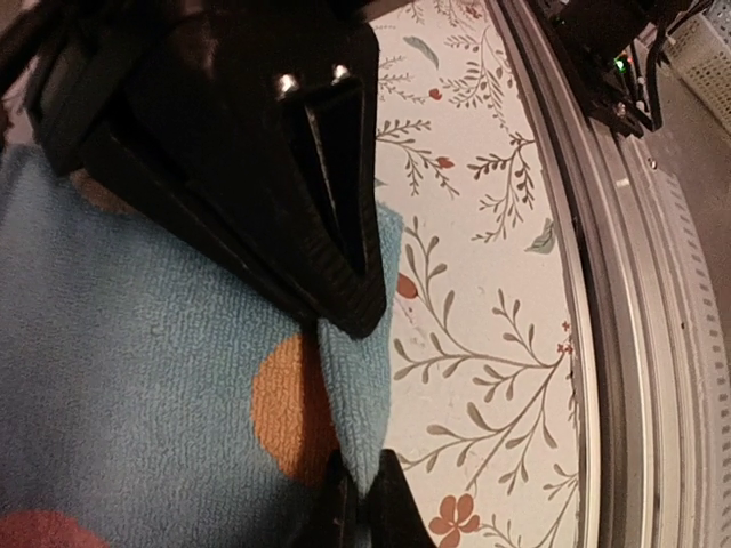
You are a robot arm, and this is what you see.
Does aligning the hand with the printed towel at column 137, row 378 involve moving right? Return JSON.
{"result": false}
